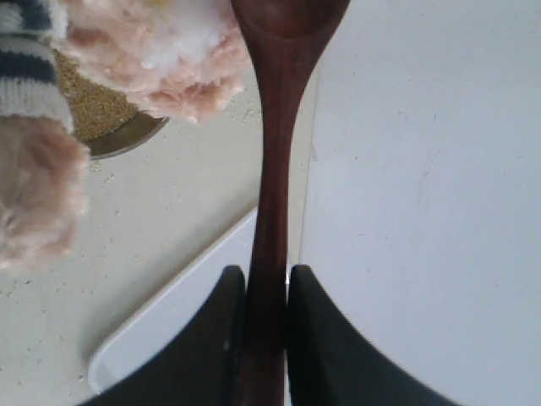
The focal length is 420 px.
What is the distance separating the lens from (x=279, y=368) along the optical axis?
0.100 metres

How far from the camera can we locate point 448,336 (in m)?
0.468

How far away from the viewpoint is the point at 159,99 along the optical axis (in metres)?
0.171

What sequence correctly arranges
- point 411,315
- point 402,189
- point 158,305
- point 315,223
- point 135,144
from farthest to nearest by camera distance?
1. point 315,223
2. point 411,315
3. point 402,189
4. point 158,305
5. point 135,144

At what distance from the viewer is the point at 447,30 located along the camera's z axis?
1.226ft

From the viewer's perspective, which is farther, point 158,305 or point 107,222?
point 158,305

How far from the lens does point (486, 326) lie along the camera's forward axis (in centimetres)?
42.9

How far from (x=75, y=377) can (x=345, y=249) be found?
0.333 m

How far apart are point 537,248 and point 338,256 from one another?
23.9 cm

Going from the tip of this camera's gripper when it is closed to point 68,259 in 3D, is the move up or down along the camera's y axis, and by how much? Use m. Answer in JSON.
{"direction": "down", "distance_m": 0.026}

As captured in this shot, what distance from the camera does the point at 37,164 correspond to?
11.6 cm

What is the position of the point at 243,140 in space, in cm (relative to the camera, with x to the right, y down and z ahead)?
(-2.7, -4.5, 43.4)

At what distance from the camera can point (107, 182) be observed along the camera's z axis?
330mm

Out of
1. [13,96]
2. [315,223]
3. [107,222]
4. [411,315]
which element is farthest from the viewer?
[315,223]

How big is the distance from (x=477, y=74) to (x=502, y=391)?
1.061 feet

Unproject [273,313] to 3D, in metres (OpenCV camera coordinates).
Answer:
(0.001, 0.032, 0.103)

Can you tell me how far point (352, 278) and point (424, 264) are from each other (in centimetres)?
11.4

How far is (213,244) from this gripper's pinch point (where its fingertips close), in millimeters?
329

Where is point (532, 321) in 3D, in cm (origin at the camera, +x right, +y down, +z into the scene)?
(24.6, 12.9, 39.3)

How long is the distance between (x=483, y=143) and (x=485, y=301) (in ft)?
0.531

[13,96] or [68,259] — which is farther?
[68,259]

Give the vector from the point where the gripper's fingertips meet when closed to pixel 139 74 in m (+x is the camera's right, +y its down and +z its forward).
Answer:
(-0.048, -0.072, 0.035)

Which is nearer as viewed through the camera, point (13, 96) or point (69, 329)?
point (13, 96)

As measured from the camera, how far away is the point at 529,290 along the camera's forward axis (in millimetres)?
387

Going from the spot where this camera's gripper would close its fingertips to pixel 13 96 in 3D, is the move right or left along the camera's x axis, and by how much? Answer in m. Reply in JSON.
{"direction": "left", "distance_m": 0.068}

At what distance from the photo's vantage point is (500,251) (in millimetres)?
397

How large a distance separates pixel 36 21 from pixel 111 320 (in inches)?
12.44
